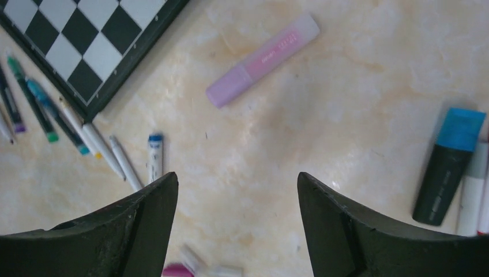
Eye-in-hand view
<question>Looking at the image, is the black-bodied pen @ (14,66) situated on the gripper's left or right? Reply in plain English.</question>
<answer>Left, judging by the image.</answer>
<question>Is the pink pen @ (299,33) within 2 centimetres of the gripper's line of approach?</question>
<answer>no</answer>
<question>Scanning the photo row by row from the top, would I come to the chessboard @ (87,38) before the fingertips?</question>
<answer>Yes.</answer>
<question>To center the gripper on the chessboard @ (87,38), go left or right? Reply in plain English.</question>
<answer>Left, that's it.</answer>
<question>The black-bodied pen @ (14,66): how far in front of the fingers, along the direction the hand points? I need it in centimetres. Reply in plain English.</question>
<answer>Approximately 18.8 centimetres.</answer>
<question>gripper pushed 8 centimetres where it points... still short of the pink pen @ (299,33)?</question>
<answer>yes</answer>
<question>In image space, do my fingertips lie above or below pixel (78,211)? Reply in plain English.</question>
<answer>The fingertips appear above pixel (78,211) in the picture.</answer>
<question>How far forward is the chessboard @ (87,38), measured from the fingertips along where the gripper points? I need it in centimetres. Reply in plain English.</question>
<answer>Close to 16.7 centimetres.</answer>
